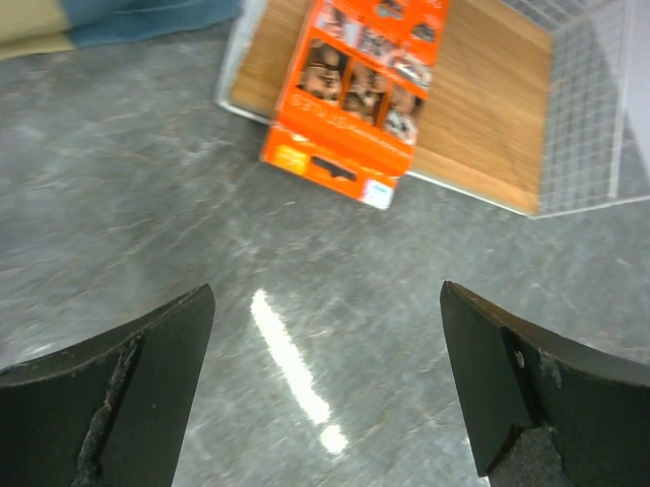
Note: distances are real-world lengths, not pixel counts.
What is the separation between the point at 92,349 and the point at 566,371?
0.318 ft

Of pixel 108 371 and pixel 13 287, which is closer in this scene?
pixel 108 371

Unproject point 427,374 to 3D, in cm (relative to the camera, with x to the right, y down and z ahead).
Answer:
(7.8, 10.6, 32.3)

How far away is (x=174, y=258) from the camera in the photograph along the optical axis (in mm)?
249

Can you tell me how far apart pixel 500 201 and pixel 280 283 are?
0.700 ft

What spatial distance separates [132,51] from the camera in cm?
24.7

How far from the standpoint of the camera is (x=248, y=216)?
0.27m

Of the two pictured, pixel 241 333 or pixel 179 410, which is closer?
pixel 179 410

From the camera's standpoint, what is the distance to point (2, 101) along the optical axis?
0.22 m

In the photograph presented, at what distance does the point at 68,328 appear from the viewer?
0.22 meters

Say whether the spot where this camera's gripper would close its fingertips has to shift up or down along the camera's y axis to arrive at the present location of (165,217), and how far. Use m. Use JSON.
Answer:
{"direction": "up", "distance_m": 0.036}

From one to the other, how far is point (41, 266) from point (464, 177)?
1.008 ft

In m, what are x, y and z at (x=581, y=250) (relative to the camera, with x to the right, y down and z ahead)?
(0.263, 0.006, 0.415)

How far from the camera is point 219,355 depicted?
25.7 centimetres

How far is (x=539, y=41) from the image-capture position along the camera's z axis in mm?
392

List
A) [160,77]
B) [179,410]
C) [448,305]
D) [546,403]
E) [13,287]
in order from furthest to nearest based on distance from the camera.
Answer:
[160,77]
[13,287]
[448,305]
[179,410]
[546,403]

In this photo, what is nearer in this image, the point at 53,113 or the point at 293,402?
the point at 53,113

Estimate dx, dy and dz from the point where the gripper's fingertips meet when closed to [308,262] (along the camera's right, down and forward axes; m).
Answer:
(-0.015, -0.006, 0.137)

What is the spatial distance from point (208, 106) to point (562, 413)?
0.26m

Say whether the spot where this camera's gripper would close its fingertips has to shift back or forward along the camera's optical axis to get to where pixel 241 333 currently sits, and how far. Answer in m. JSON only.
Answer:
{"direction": "forward", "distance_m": 0.114}

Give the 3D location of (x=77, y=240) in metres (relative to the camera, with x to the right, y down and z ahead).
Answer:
(-0.147, -0.002, 0.228)

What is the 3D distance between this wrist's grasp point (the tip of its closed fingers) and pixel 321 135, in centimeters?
14.1

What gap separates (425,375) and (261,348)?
139 millimetres

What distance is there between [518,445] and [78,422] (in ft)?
0.30

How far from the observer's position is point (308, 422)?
27.8 centimetres

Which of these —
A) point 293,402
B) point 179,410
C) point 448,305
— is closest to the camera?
point 179,410

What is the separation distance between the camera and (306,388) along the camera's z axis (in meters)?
0.28
